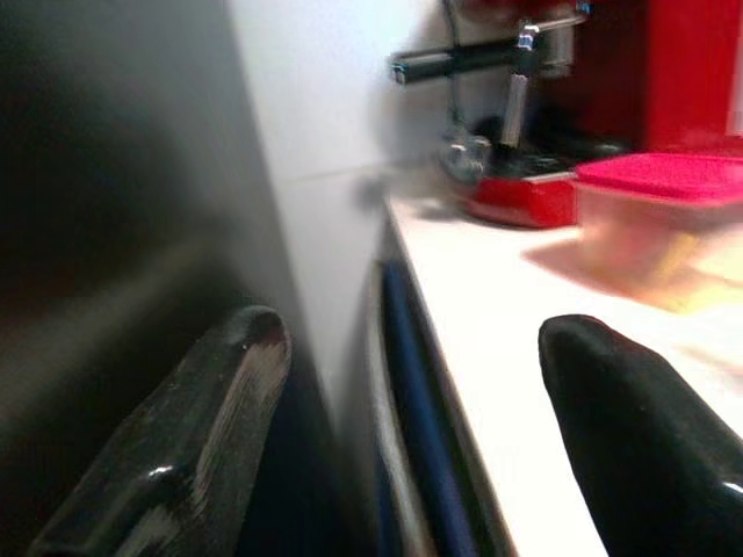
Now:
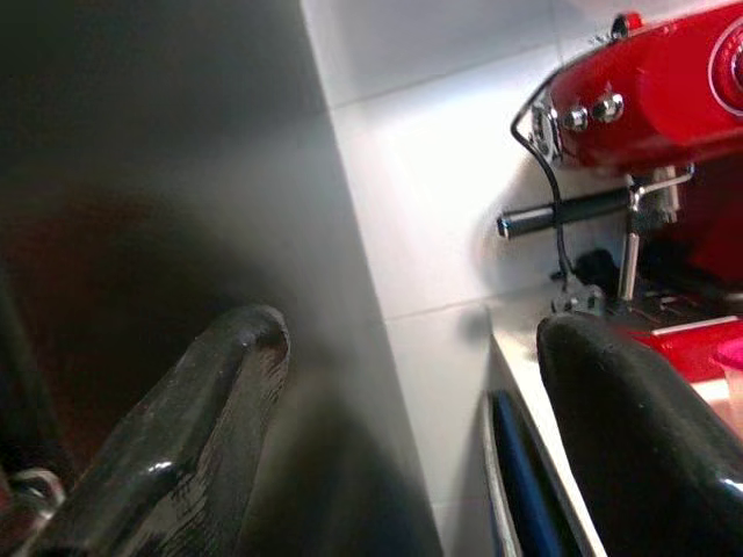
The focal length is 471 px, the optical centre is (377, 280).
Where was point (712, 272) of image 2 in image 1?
[592, 133]
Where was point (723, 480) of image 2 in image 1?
on the gripper
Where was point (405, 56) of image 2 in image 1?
out of view
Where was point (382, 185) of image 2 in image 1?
[274, 25]
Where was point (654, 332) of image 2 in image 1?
[528, 178]
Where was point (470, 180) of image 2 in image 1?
[372, 29]
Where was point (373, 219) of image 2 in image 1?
[263, 66]
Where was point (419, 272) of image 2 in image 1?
[313, 130]
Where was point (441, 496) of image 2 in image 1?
[330, 364]
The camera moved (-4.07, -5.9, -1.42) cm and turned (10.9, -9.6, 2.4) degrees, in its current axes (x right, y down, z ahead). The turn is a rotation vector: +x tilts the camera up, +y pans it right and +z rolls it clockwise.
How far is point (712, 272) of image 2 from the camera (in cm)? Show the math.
Match in image 1: (592, 133)
Lens distortion: small
Without the rotation = (592, 133) rotated by (-10.9, 9.6, -2.4) degrees = (679, 207)
Shift in y = 207 - 272 = -65 px
Pixels from centre = 207 - 280 = -73 px
Depth = (focal length * move down - pixels from centre * move ahead) / shift = (471 * (-5.9) - (-73) * (-1.42)) / (-65) = (-2778.9 - 103.66) / (-65) = -2882.56 / (-65) = 44.3 cm
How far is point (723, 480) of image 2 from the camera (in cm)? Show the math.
Match in image 1: it moves with the camera, so can't triangulate
Depth by eye ~ 5.5 cm
